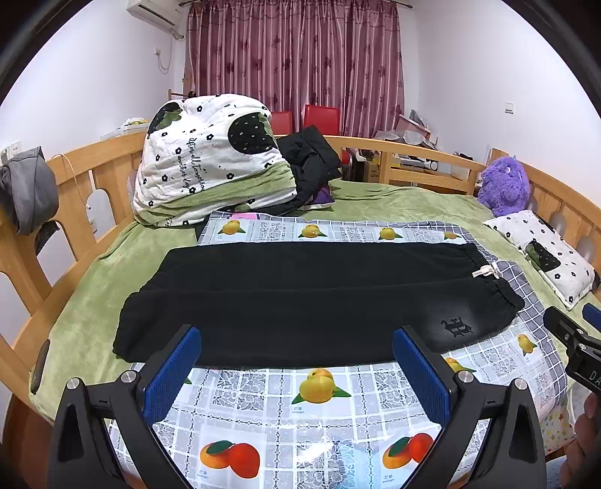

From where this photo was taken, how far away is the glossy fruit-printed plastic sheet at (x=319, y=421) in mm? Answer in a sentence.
It's roughly 265 mm from the lens.

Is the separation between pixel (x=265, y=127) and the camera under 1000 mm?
Yes.

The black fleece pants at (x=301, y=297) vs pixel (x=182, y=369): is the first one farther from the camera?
Yes.

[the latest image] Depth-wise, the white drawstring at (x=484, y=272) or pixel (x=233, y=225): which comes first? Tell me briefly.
Should be the white drawstring at (x=484, y=272).

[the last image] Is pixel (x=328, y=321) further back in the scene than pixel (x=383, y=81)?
No.

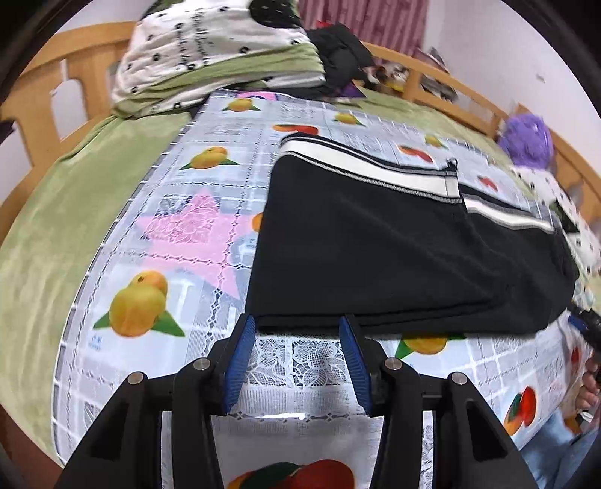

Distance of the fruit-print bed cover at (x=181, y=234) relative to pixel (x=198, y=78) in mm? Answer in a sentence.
It's about 514 mm.

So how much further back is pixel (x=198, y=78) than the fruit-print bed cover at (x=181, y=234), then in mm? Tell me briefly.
210 mm behind.

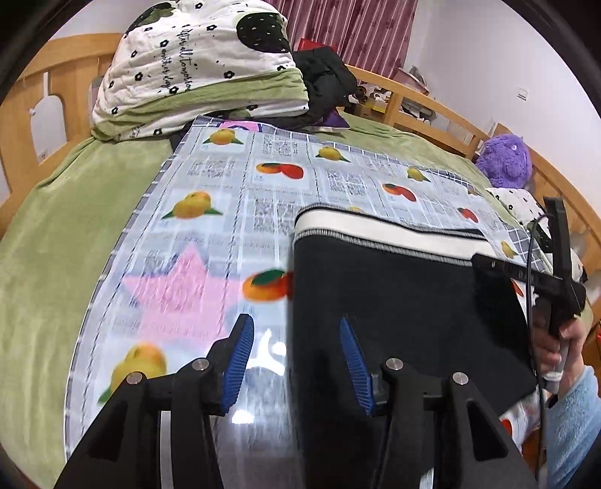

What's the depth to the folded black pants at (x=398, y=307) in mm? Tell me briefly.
Estimated at 193 mm.

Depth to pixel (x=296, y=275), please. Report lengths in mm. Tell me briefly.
Somewhere near 207 mm.

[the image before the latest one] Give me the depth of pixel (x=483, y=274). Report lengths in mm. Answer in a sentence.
That's 183 mm.

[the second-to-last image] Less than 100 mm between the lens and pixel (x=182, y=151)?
No.

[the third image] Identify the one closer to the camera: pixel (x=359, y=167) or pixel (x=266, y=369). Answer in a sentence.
Pixel (x=266, y=369) is nearer the lens.

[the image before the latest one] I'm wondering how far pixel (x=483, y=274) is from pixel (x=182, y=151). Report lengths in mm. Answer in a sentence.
My estimate is 443 mm.

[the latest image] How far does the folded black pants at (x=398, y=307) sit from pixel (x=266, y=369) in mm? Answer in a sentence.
It comes to 127 mm.

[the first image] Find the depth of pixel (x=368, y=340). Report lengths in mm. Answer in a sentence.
The camera is 374 mm from pixel (x=368, y=340).

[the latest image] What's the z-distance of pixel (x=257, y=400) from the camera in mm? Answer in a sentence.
I'd estimate 157 mm.

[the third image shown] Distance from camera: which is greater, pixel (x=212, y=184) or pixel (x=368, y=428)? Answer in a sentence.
I think pixel (x=212, y=184).

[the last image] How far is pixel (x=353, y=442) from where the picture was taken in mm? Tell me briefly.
Roughly 108 mm.

